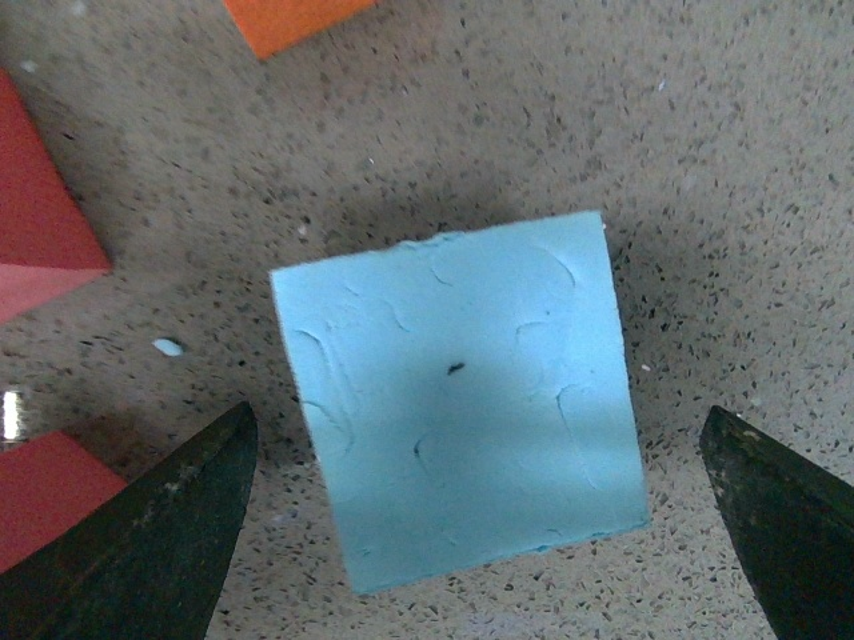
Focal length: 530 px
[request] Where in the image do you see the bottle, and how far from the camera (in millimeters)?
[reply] not visible
[request] Not the length, the width: how wide is the blue block at (461, 392)?
[reply] 56 millimeters
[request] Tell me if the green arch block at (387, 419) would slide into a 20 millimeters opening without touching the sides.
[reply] not visible
